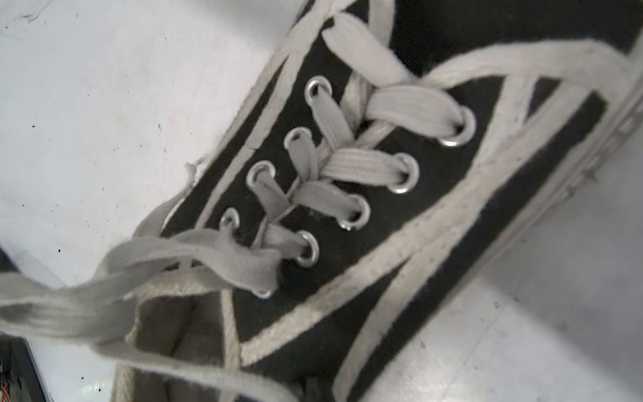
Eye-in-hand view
pixel (592,351) depth estimate: 4.4 in
pixel (5,18) depth estimate: 16.4 in
pixel (146,6) depth value: 9.5 in
pixel (198,101) z distance from camera: 8.3 in
distance from camera to pixel (77,129): 12.0 in
pixel (536,89) z distance from camera: 3.1 in
